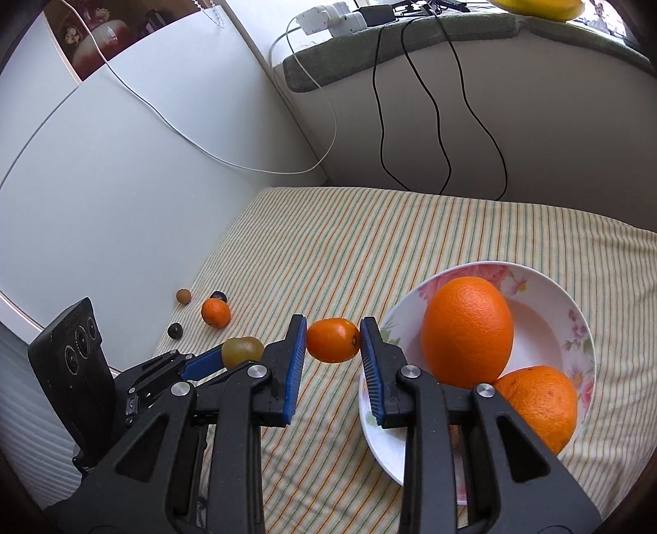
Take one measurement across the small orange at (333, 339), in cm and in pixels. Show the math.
True size ≈ 2.3 cm
Opposite edges: (333, 317), (333, 363)
Apparent size = 363 - 317 = 46 px
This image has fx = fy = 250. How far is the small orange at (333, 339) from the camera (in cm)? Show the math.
Depth = focal length · true size / apparent size = 250 · 2.3 / 46 = 12.5 cm
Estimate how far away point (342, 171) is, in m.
0.553
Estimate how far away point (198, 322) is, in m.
0.324
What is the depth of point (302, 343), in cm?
10.7
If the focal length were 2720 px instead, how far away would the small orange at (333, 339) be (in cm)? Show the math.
Depth = focal length · true size / apparent size = 2720 · 2.3 / 46 = 136.0 cm
